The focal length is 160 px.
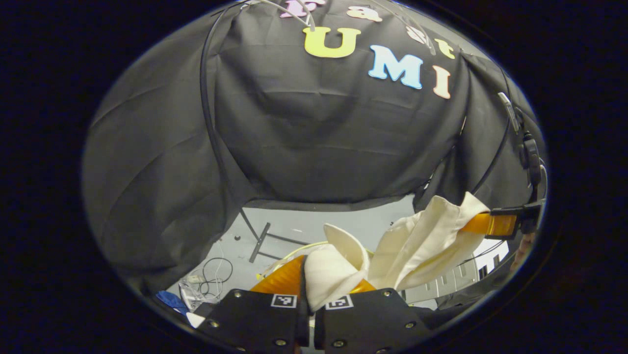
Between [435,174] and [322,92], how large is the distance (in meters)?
1.081

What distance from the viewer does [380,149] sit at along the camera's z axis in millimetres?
842

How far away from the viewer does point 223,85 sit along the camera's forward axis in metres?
0.568

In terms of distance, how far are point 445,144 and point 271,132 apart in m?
1.169

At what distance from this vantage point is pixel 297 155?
0.850m

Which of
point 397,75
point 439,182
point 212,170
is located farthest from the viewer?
point 439,182

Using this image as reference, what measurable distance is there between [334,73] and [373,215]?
4.126ft

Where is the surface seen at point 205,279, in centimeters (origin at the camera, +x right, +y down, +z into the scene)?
(-91.6, 94.9, 79.7)

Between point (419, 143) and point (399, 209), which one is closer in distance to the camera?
point (419, 143)

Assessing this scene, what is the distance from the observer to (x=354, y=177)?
970 mm

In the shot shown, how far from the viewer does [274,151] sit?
82.8 centimetres

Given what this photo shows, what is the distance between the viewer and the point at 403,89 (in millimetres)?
607

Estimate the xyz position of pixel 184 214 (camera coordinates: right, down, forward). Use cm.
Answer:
(-75.7, 23.0, 65.3)

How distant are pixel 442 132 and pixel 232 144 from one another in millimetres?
1339

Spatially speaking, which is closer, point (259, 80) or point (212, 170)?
point (259, 80)

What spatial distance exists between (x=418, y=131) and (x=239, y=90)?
1039mm

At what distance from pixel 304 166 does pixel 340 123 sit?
1.122 feet

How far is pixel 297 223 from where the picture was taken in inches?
51.18

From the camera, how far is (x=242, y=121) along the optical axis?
0.705m

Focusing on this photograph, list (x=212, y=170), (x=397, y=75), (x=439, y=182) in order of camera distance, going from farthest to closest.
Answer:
(x=439, y=182), (x=212, y=170), (x=397, y=75)

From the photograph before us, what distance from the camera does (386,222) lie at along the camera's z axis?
126.8 cm

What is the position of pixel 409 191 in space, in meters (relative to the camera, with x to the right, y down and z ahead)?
(0.776, 0.114, 1.110)
